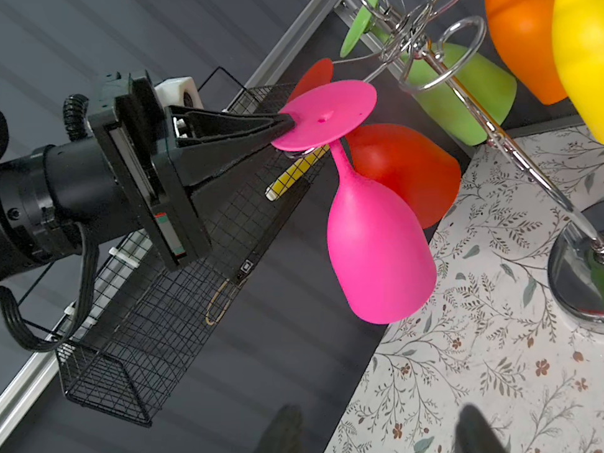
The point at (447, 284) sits 61 centimetres from the camera.
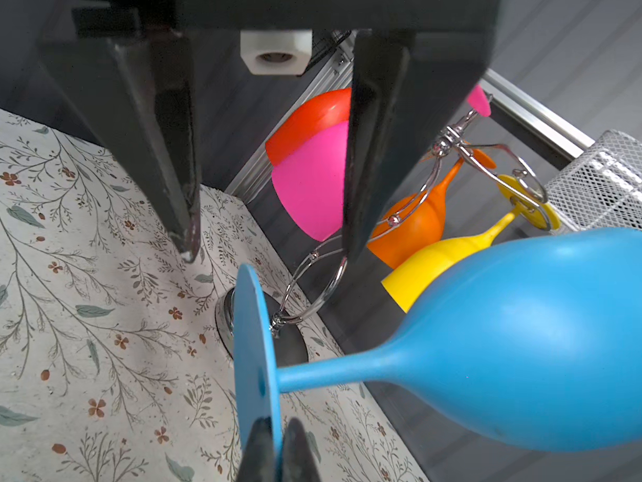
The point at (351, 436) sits 48 centimetres from the camera.
